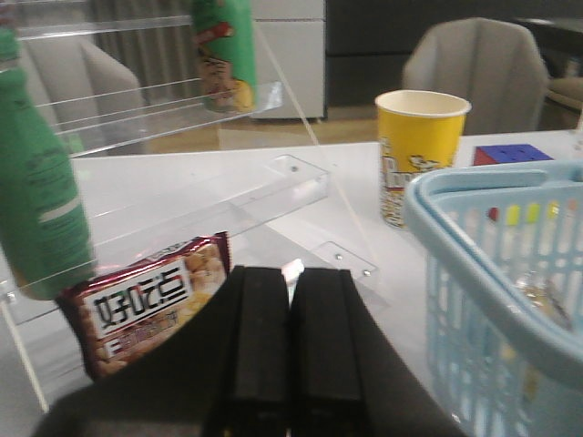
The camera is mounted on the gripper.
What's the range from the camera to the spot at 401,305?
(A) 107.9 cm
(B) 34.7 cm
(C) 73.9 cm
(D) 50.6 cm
D
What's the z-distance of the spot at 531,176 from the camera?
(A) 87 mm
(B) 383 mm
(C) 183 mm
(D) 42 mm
B
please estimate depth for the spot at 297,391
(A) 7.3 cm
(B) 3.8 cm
A
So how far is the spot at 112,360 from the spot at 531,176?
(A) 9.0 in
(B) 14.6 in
B
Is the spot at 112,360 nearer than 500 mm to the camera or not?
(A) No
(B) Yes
B
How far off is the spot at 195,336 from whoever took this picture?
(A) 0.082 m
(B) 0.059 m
A
